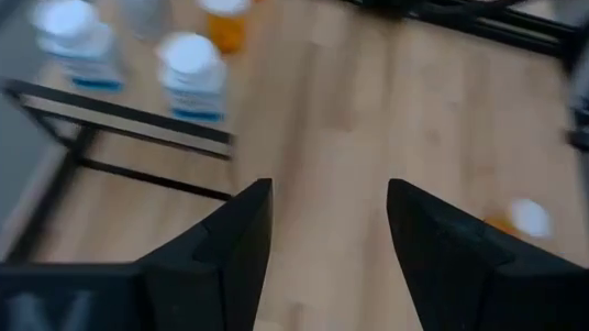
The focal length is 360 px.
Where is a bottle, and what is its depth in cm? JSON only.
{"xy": [77, 39], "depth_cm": 28.0}
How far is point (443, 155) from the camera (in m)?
0.545
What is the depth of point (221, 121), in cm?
34.6
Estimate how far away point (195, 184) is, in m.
0.468
